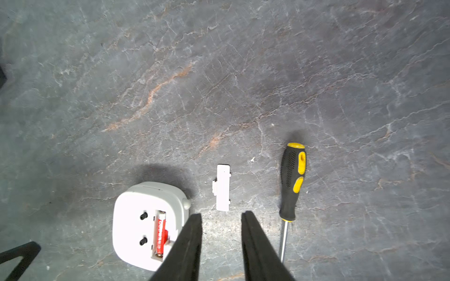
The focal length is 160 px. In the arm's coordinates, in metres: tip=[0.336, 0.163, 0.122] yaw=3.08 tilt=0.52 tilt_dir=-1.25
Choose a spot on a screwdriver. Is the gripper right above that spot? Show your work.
Screwdriver: at (290, 185)
Spot straight below the gripper: (241, 179)
Offset right in the image: about 0.057 m
Offset up in the image: about 0.002 m
Image right, in the arm's axes = (cos(yaw), sin(yaw)) = (cos(3.08), sin(3.08)) = (-0.998, 0.062)
Image up, in the arm's axes = (-sin(yaw), cos(yaw)) = (-0.062, -0.998)
Move = offset right * image right + offset up * image up = 0.057 * (-0.998, 0.062) + 0.002 * (-0.062, -0.998) = (-0.057, 0.002) m
Goal = tip + move = (0.336, 0.163) + (-0.057, 0.002) = (0.279, 0.165) m
Distance to move = sqrt((-0.057)^2 + 0.002^2) = 0.057 m
Lined up (within 0.02 m)? 0.057 >= 0.02, so no
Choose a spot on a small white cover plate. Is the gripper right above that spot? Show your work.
Small white cover plate: at (223, 187)
Spot straight below the gripper: (241, 179)
Offset right in the image: about -0.023 m
Offset up in the image: about -0.011 m
Image right, in the arm's axes = (cos(yaw), sin(yaw)) = (cos(3.08), sin(3.08)) = (-0.998, 0.062)
Image up, in the arm's axes = (-sin(yaw), cos(yaw)) = (-0.062, -0.998)
Move = offset right * image right + offset up * image up = -0.023 * (-0.998, 0.062) + (-0.011) * (-0.062, -0.998) = (0.024, 0.010) m
Goal = tip + move = (0.336, 0.163) + (0.024, 0.010) = (0.360, 0.173) m
Distance to move = sqrt(0.024^2 + 0.010^2) = 0.026 m
Lined up (within 0.02 m)? 0.026 >= 0.02, so no
